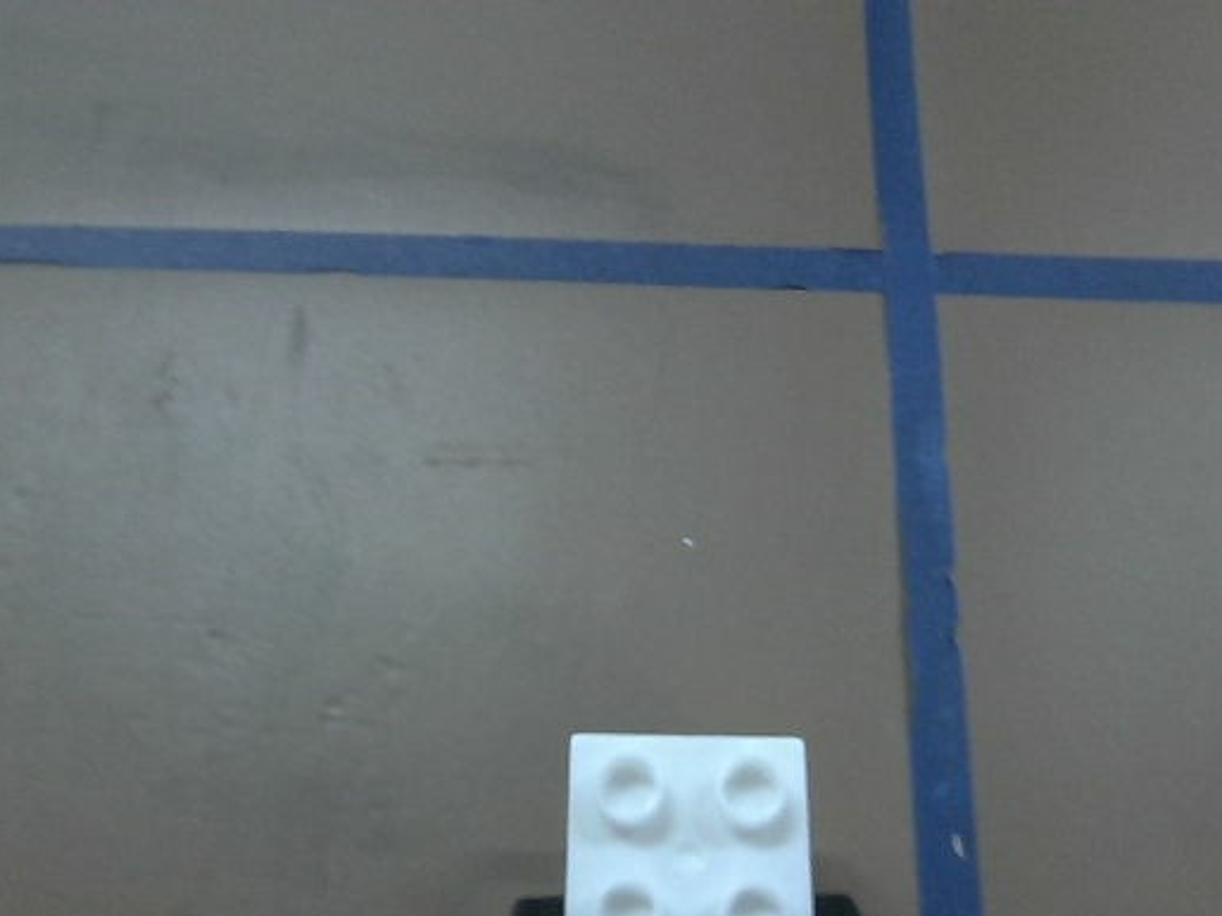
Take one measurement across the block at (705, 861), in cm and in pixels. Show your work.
True span ≈ 3.1 cm
Edges: (567, 861), (809, 861)
Span in pixels = 809 − 567 = 242 px
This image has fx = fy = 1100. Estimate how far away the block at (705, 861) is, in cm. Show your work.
Depth = focal length × true span ÷ span in pixels = 1100 × 3.1 ÷ 242 = 14.1 cm
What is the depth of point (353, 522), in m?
0.203
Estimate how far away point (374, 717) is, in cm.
18.9
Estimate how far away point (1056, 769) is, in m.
0.183
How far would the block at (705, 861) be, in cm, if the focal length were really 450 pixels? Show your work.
Depth = focal length × true span ÷ span in pixels = 450 × 3.1 ÷ 242 = 5.8 cm
